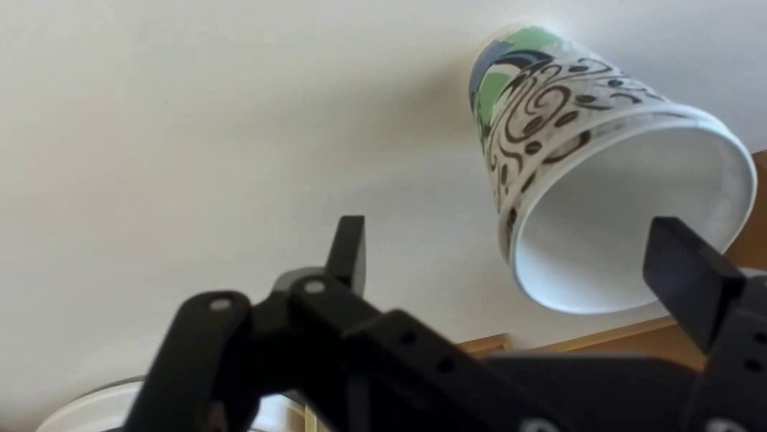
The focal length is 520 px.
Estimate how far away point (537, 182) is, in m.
0.165
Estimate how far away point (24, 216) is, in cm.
28.4
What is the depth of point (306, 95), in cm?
26.6
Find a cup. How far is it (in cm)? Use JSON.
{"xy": [571, 119], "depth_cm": 17.1}
